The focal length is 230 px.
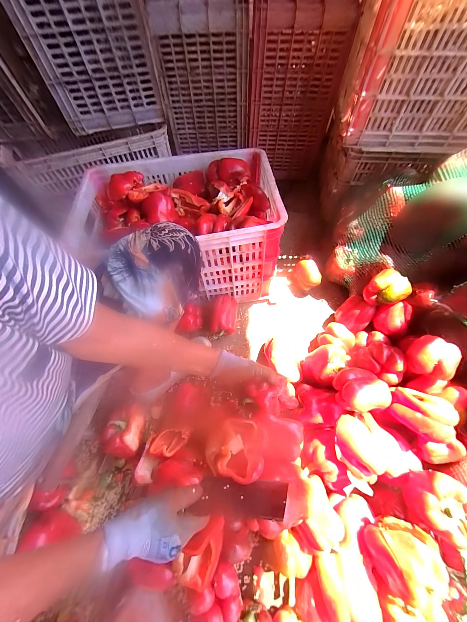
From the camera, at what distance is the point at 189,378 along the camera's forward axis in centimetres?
65.7

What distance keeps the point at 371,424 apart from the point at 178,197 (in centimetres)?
75.1

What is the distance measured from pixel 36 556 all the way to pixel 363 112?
3.558 feet

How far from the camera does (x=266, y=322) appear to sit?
72.8cm

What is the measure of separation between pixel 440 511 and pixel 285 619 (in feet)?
1.115

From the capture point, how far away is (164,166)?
702mm

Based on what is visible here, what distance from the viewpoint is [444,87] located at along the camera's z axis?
568mm

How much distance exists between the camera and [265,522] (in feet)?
1.245

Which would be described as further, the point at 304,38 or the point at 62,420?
the point at 304,38

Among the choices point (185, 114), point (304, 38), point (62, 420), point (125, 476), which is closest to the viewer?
point (62, 420)

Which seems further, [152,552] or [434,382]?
[434,382]

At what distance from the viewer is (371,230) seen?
0.627m

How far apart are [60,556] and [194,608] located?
280 mm

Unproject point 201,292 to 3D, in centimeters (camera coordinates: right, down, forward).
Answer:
(-9.6, -5.7, 69.5)

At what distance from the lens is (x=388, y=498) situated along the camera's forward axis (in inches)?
18.66

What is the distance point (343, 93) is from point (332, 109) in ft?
0.299

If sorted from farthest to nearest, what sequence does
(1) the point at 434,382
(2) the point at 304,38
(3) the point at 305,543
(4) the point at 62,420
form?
(2) the point at 304,38, (1) the point at 434,382, (3) the point at 305,543, (4) the point at 62,420

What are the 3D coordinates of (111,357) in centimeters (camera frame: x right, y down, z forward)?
(-18.8, 7.2, 35.3)

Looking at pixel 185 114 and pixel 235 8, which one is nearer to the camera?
pixel 235 8

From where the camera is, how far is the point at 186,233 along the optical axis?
0.396m

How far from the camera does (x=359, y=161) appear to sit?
716 mm

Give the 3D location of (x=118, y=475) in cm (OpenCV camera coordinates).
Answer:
(-28.4, 40.9, 56.8)

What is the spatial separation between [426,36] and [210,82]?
582 mm
